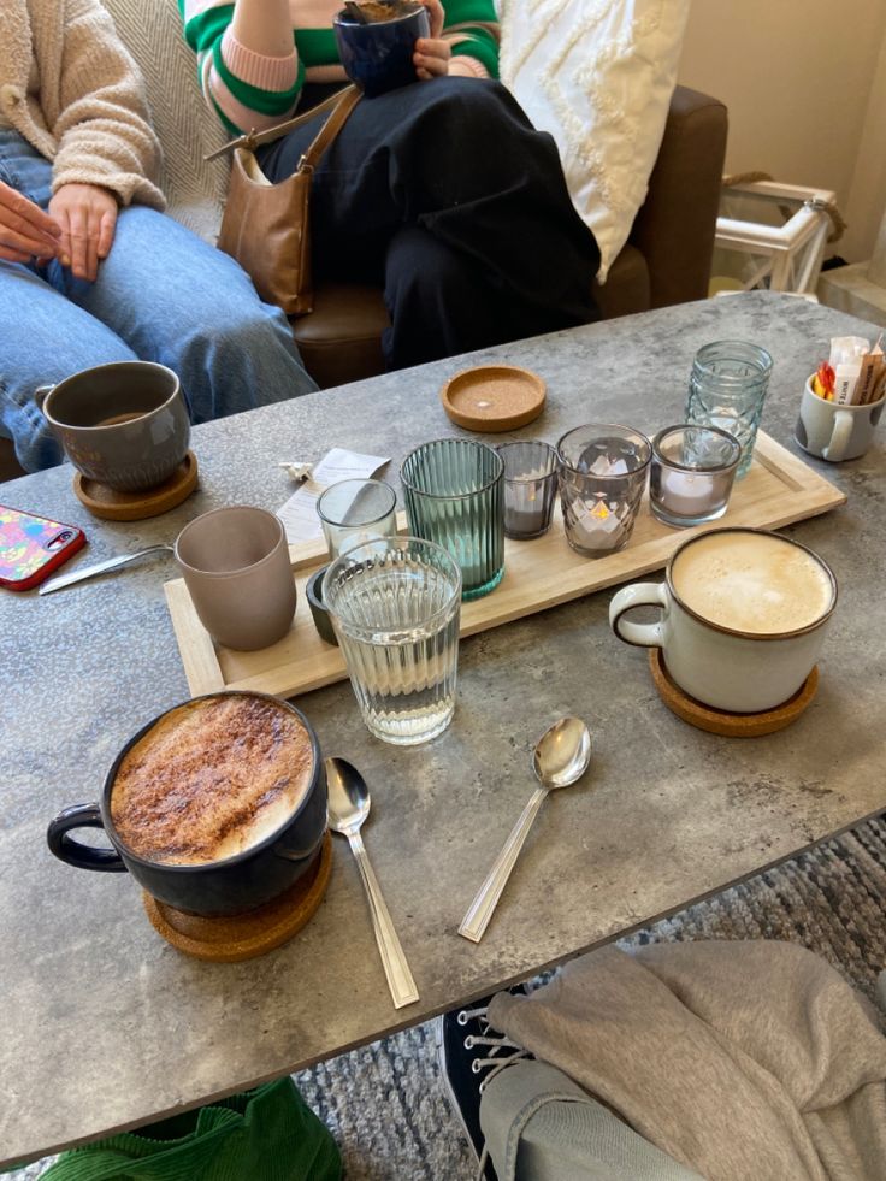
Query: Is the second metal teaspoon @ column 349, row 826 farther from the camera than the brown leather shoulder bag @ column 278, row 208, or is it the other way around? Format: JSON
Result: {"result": "brown leather shoulder bag"}
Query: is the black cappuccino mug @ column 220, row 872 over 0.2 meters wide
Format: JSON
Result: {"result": false}
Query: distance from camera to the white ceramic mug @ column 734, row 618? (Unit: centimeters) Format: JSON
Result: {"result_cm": 62.3}
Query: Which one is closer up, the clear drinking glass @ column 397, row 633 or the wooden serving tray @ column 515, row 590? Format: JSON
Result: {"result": "clear drinking glass"}
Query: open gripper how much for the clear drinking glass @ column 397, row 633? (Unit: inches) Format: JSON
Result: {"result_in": 2.7}
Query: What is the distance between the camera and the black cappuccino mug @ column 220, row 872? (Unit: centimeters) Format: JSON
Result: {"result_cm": 53.5}
